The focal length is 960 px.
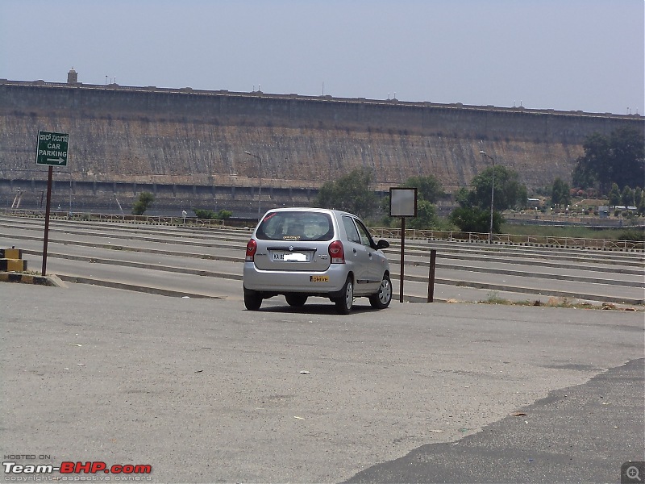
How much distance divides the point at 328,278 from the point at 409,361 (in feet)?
15.2

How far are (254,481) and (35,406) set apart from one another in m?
2.25

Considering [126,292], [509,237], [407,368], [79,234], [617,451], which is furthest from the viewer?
[509,237]

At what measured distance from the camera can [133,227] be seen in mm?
69188

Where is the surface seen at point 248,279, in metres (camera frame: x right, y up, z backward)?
(-1.13, -0.58, -14.80)

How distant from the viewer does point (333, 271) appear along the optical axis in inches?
573

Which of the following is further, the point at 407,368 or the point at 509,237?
the point at 509,237

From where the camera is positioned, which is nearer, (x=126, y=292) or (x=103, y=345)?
(x=103, y=345)

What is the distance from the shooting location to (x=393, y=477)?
17.9ft

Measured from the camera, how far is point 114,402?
23.4 feet

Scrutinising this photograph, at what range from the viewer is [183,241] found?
1912 inches

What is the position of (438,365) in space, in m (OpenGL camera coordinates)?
(1.18, -1.26, -9.84)

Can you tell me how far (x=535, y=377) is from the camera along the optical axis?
9328 millimetres

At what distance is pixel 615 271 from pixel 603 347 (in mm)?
27886

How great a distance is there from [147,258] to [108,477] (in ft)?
98.4

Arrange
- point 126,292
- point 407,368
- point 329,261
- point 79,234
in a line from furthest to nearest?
point 79,234 → point 126,292 → point 329,261 → point 407,368

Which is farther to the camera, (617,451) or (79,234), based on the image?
(79,234)

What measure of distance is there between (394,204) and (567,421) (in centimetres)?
1352

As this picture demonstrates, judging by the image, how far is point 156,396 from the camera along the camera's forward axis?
7.40 metres

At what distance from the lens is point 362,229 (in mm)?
16625

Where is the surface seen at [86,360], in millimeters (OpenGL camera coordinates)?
(-2163, -1091, -8828)

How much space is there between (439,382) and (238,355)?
2.19 metres

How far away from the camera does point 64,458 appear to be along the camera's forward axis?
5512mm
